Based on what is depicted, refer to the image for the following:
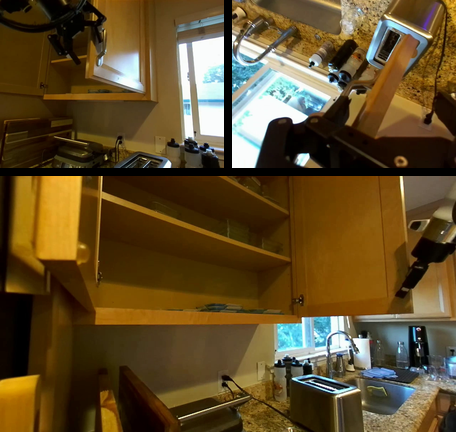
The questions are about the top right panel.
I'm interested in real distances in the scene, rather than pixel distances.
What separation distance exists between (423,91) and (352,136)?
0.984m

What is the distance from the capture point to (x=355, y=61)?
36.23 inches

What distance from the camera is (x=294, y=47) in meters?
1.205

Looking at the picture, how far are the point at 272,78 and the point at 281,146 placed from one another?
1203mm

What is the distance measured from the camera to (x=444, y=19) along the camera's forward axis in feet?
2.041

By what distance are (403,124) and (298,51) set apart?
82.0 centimetres

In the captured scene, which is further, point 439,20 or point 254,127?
point 254,127

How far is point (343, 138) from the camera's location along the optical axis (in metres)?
0.091

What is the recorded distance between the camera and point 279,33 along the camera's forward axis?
4.125ft

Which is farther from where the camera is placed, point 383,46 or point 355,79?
point 355,79

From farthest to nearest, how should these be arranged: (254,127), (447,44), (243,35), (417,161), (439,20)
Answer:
(254,127) > (243,35) > (447,44) > (439,20) > (417,161)

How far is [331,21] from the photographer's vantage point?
1.091m

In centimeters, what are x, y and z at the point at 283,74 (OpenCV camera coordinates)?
(-40.2, -6.3, 118.6)

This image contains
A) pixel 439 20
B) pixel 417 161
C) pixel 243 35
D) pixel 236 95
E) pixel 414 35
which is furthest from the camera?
pixel 236 95

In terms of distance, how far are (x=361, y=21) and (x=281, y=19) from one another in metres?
0.639

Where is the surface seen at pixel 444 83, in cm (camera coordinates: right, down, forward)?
(52.4, -0.4, 85.0)

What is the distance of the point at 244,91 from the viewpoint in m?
1.135

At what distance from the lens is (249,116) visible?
107.2 cm

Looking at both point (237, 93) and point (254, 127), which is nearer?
point (254, 127)

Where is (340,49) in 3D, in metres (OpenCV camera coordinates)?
(-0.016, -0.188, 0.933)

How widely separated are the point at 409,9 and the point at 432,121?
60.9 cm

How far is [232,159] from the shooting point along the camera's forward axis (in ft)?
3.126
